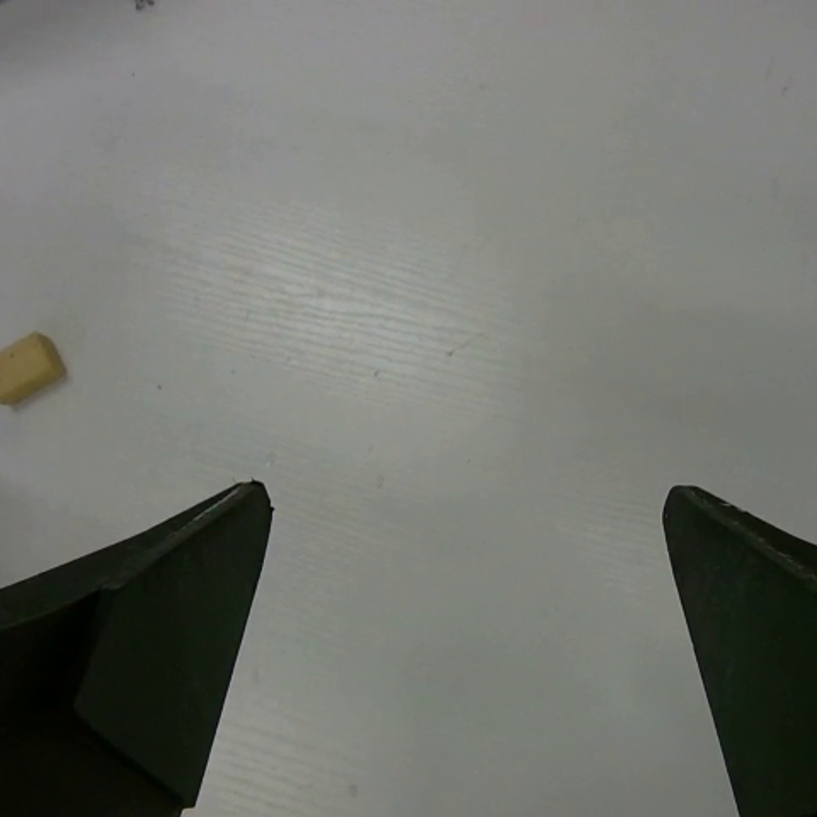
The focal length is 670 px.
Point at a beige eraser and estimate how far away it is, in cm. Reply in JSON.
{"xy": [19, 370], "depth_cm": 31.6}
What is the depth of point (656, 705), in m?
0.280
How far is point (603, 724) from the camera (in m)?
0.280
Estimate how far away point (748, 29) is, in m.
0.335
